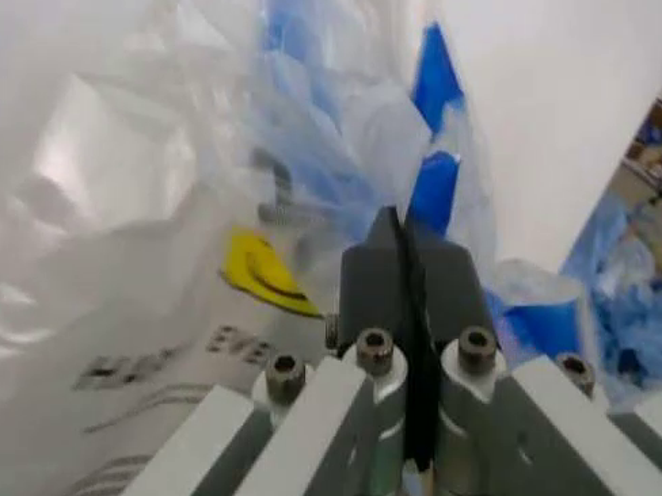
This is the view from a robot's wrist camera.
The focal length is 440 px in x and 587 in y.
Which one is more in the foreground, the point at (565, 129) or the point at (42, 64)? the point at (42, 64)
How much distance separates the camera from the point at (120, 2)? 24.9 cm
Give the depth of the point at (83, 102) relative to the camera. 26.4 cm
distance camera the point at (602, 98) 50.2 cm
which is nearer, the point at (204, 41) or the point at (624, 42) the point at (204, 41)
Q: distance between the point at (624, 42) and the point at (204, 41)? 46.9 cm
